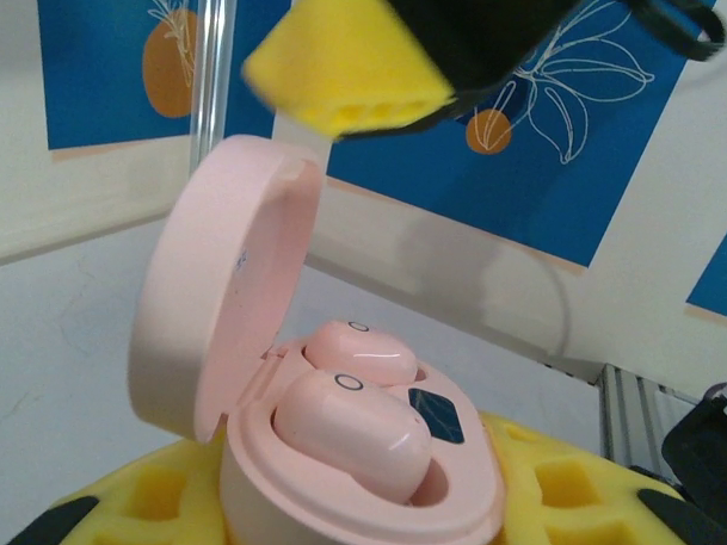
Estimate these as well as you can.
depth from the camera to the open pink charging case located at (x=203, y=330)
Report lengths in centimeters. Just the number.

4.7

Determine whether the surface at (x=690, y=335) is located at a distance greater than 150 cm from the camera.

no

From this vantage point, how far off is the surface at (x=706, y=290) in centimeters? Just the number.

59.9

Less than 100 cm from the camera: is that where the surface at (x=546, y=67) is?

yes

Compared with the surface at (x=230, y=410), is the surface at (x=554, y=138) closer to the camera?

no

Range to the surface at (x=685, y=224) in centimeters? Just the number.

58.5

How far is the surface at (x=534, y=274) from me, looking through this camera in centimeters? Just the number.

68.2

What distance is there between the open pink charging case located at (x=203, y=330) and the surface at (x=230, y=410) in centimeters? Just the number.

2.3

